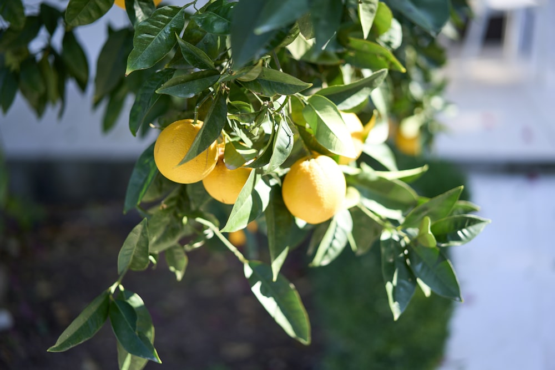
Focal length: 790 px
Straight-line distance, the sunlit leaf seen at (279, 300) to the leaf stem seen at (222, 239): 9.5 centimetres.
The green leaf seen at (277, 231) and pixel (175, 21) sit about 22.5 centimetres from each other.
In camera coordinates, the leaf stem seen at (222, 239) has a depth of 80.2 centimetres.
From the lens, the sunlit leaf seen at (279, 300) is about 83.5 centimetres away.
